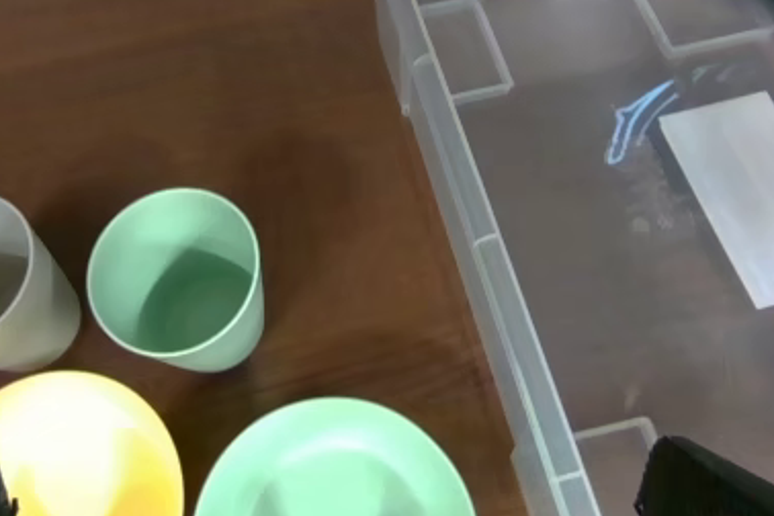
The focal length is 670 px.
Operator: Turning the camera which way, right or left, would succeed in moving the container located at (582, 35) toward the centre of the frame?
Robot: right
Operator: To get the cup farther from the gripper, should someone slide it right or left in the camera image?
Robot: left
